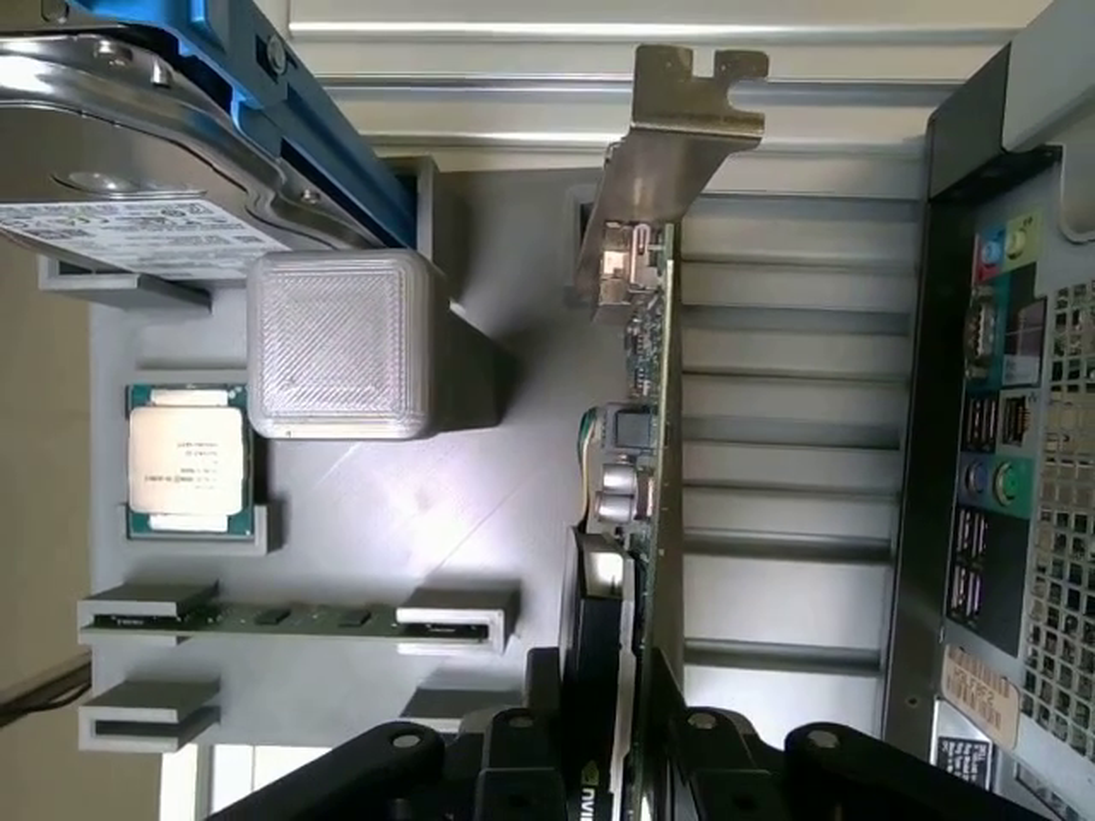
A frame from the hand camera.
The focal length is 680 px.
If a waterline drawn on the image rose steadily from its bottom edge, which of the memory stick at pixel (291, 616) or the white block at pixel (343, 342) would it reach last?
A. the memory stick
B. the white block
B. the white block
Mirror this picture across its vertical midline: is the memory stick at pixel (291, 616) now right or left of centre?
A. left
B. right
B. right
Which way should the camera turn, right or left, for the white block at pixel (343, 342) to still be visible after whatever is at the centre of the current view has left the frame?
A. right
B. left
B. left
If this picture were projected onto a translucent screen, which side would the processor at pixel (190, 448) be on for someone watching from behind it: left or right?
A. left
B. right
B. right
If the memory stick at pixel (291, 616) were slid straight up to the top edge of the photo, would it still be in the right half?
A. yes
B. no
B. no
